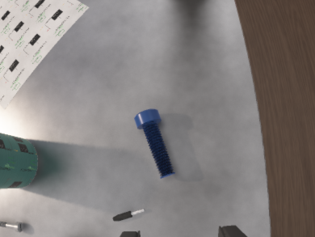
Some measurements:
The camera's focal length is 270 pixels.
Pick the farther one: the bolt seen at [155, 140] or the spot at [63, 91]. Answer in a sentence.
That's the spot at [63, 91].

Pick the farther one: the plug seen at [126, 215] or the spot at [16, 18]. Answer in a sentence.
That's the spot at [16, 18].

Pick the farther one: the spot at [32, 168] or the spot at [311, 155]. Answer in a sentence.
That's the spot at [311, 155].

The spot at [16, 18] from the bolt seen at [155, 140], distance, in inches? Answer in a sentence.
I get 13.5 inches.

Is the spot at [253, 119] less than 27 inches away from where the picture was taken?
yes

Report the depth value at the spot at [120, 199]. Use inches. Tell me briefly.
Close to 12.8 inches.

